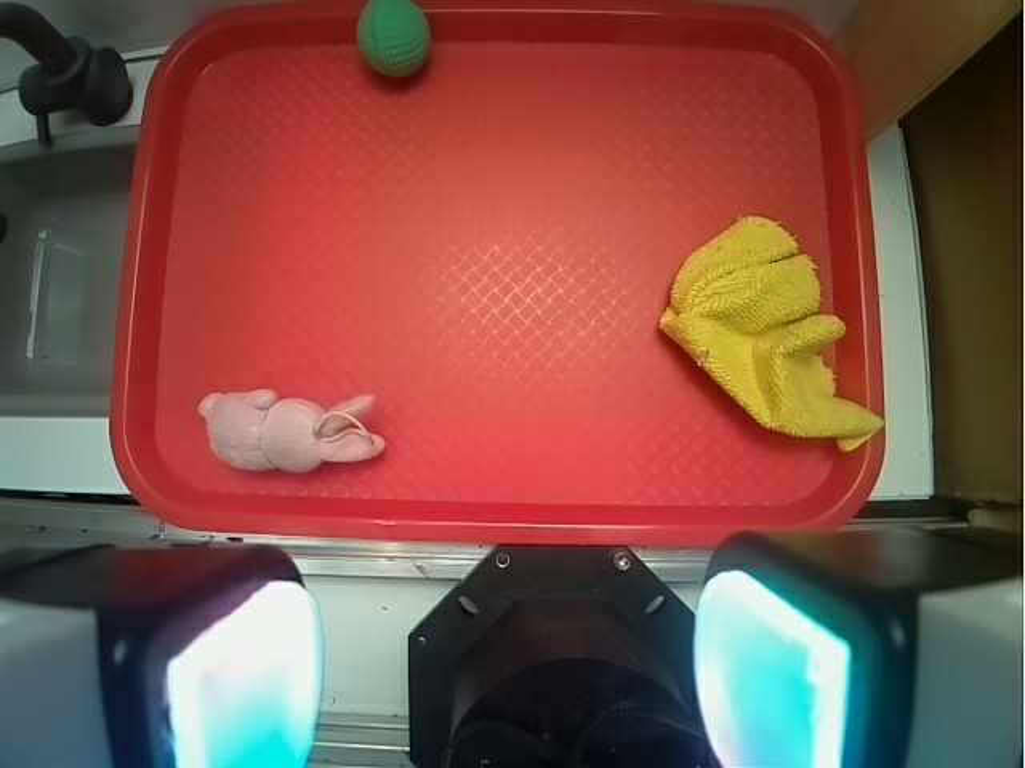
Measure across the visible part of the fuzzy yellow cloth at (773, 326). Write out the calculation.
Real size ≈ 13.9 cm
Endpoints: (695, 251), (878, 429)
Size in the image = sqrt((878 - 695)^2 + (429 - 251)^2) = 255 px
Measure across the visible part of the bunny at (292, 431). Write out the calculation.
Real size ≈ 9.1 cm
Endpoints: (208, 428), (374, 434)
Size in the image = sqrt((374 - 208)^2 + (434 - 428)^2) = 166 px
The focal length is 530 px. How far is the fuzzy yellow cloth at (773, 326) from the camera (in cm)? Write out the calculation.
Distance = focal length * real size / size in the image = 530 * 13.9 / 255 = 28.9 cm
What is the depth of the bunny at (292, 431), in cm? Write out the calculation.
Distance = focal length * real size / size in the image = 530 * 9.1 / 166 = 29.1 cm
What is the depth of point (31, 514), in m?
0.320
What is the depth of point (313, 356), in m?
0.302
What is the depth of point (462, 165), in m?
0.310
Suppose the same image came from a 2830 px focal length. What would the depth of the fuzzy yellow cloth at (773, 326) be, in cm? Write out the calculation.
Distance = focal length * real size / size in the image = 2830 * 13.9 / 255 = 154.3 cm
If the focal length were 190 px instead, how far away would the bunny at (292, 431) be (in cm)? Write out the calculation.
Distance = focal length * real size / size in the image = 190 * 9.1 / 166 = 10.4 cm
